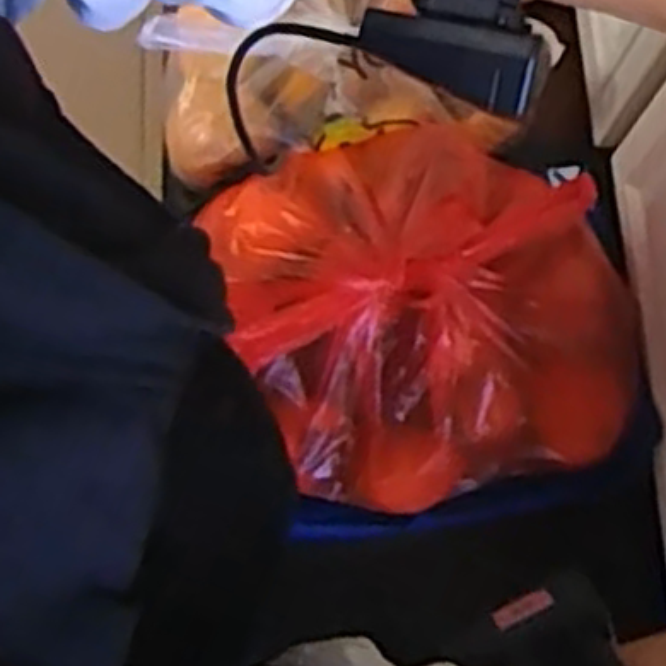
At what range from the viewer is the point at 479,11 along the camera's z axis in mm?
424

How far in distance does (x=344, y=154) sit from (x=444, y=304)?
133 millimetres

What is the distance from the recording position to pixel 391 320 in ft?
2.21

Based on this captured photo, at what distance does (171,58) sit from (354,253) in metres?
0.20

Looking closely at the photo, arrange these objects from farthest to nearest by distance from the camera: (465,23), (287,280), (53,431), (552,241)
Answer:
(552,241) → (287,280) → (465,23) → (53,431)

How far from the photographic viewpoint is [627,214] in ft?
2.53

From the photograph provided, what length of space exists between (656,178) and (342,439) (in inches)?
10.63

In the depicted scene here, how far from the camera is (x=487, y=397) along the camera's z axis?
2.217ft

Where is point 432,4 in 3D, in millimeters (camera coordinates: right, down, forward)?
(37, -123, 425)

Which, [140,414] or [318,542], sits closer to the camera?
[140,414]

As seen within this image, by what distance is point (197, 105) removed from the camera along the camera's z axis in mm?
753

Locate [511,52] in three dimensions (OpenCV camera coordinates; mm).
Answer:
(65, -103, 420)

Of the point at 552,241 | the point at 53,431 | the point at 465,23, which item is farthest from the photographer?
the point at 552,241

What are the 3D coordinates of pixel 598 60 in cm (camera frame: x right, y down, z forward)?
(17.7, -18.2, 76.7)

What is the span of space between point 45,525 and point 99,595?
0.05m

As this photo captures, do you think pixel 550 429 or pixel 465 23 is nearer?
pixel 465 23

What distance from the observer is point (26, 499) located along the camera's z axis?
28.8 cm

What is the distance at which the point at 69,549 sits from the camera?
12.34 inches

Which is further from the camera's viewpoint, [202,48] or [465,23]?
[202,48]

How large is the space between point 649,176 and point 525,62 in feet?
1.21

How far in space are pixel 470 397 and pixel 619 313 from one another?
5.43 inches

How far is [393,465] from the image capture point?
68.1 cm

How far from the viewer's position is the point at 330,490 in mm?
715
